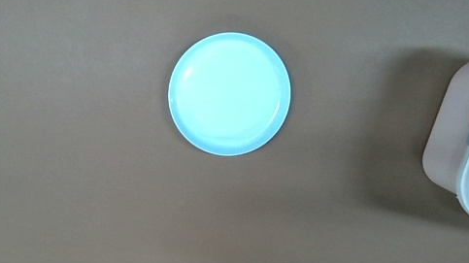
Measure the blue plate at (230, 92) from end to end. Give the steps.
Real size: about 18.6 cm
Endpoints: (229, 33), (229, 155)
Size in the image = 155 - 33 = 122 px
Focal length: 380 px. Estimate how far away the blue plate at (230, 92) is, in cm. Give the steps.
Depth = focal length * real size / size in the image = 380 * 18.6 / 122 = 57.9 cm
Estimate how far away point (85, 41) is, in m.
0.596
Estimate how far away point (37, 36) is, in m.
0.600
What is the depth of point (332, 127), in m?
0.593
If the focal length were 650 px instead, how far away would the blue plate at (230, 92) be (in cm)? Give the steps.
Depth = focal length * real size / size in the image = 650 * 18.6 / 122 = 99.1 cm
